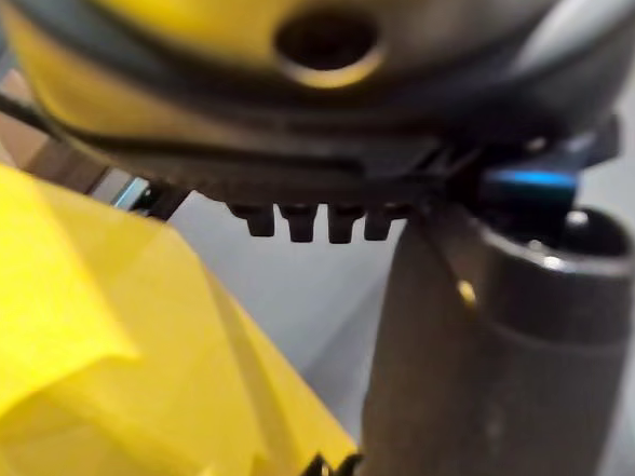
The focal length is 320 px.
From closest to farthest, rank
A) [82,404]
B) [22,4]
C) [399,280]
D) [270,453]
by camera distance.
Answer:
[22,4] → [399,280] → [82,404] → [270,453]

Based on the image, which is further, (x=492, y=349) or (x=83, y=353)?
(x=83, y=353)

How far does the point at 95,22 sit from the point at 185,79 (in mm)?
11

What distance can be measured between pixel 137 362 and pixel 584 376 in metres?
0.21

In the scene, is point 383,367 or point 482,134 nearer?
point 482,134

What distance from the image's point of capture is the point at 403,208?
0.06 metres

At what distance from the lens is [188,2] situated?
0.04 meters

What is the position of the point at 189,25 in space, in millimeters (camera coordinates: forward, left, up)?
(37, 14, 24)

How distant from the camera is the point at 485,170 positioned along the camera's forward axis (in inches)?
1.83

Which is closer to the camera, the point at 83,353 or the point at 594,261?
the point at 594,261

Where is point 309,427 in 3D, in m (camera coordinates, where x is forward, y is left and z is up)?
(0.292, 0.007, -0.177)

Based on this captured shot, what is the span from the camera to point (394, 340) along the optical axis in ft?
0.20

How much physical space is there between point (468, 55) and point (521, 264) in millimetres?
28

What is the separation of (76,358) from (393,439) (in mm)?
172

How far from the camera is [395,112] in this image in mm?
41

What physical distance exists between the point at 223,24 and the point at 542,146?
0.04 meters

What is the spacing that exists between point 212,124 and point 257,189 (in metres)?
0.02

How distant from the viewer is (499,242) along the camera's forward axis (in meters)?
0.04

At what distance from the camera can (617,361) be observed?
4.7 centimetres

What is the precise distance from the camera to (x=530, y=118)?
0.139 ft

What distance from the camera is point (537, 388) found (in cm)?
4.7

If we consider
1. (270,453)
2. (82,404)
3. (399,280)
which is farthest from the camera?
(270,453)

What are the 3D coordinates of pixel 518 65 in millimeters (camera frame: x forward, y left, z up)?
(38, -24, 20)
